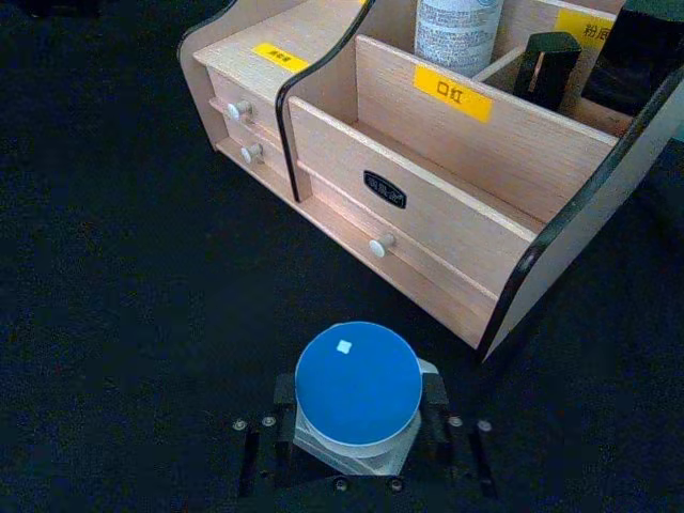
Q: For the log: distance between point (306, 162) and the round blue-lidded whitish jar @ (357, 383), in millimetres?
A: 165
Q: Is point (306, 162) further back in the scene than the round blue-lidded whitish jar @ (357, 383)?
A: Yes
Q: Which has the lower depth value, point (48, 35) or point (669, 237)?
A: point (669, 237)
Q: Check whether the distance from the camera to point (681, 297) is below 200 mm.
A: No
